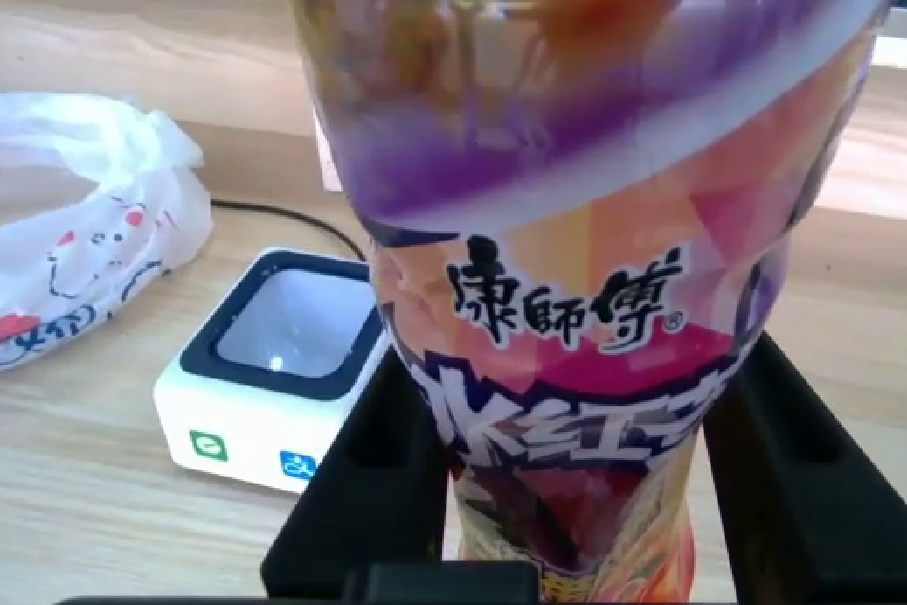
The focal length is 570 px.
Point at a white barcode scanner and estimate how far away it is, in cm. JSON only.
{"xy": [261, 385], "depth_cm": 26.2}
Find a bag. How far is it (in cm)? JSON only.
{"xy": [93, 217], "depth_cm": 35.8}
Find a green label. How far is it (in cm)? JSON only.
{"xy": [210, 446], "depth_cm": 27.5}
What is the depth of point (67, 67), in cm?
59.8
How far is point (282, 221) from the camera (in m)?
0.482
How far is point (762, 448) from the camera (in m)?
0.083
